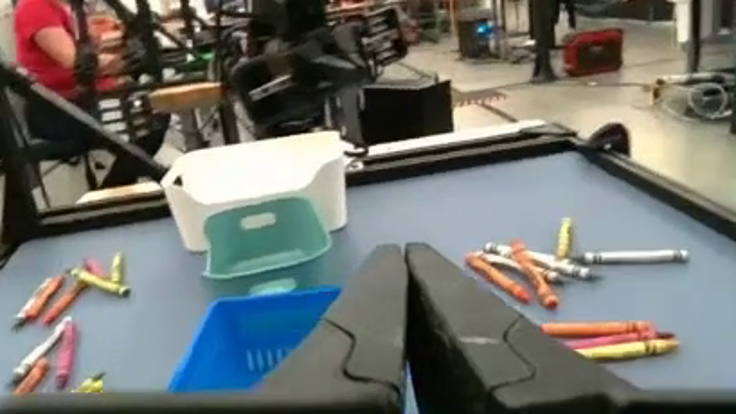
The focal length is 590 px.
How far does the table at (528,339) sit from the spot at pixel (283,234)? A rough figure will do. Approximately 52 centimeters
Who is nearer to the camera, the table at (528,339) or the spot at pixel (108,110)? The table at (528,339)
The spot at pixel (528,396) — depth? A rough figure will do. Approximately 6 centimeters
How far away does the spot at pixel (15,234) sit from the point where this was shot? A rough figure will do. Approximately 72 centimeters
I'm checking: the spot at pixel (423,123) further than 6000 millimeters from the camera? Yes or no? No
